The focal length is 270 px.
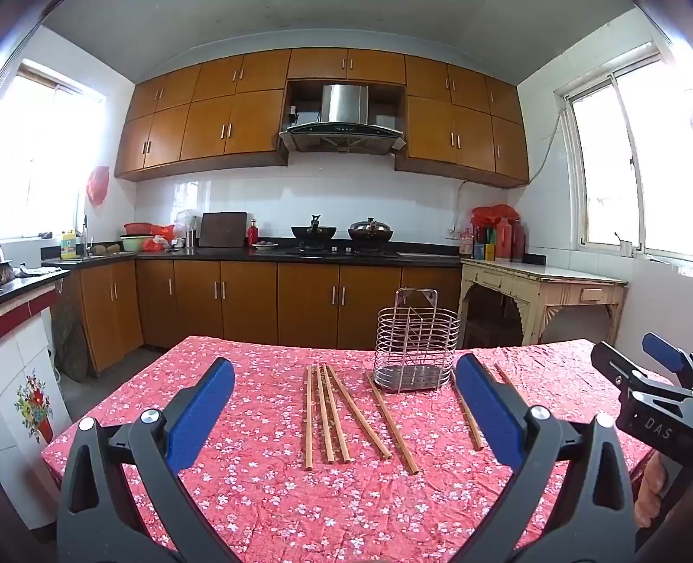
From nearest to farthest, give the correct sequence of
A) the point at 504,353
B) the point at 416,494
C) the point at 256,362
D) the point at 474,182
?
the point at 416,494 < the point at 256,362 < the point at 504,353 < the point at 474,182

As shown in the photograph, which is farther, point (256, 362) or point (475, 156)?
point (475, 156)

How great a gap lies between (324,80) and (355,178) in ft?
2.80

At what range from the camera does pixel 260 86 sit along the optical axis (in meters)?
1.54

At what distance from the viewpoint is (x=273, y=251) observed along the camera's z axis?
178.4cm

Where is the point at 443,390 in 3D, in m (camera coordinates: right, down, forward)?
(0.175, 0.195, 0.430)

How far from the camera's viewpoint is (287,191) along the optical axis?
2.04 m

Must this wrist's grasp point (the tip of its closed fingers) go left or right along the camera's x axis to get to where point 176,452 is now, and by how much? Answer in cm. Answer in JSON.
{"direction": "left", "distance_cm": 5.4}

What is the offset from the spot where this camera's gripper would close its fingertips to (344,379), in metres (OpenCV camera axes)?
(-0.001, 0.144, 0.336)

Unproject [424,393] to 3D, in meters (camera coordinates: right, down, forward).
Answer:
(0.135, 0.194, 0.420)

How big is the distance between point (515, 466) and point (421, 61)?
242.4 cm

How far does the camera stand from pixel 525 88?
148.0cm

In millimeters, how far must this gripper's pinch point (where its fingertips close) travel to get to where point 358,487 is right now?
206

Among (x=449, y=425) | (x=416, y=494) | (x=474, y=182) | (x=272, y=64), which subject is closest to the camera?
(x=416, y=494)

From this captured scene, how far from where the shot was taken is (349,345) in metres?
1.67

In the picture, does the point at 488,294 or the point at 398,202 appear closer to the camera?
the point at 488,294

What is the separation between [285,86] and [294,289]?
1.50 meters

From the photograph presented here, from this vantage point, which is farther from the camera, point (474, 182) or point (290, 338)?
point (474, 182)

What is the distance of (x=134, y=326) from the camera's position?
59.23 inches

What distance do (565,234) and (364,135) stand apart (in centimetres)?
158.3

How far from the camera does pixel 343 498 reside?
8.12 inches

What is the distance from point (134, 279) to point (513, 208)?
3.20 meters

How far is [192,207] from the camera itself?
2024 mm

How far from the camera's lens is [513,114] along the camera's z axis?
163.7 cm

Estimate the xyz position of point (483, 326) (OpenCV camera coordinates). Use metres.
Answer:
(0.751, 0.247, 1.315)

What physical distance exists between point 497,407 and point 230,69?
2463 millimetres

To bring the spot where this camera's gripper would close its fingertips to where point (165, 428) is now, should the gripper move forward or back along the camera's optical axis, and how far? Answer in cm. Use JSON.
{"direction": "back", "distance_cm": 6.8}
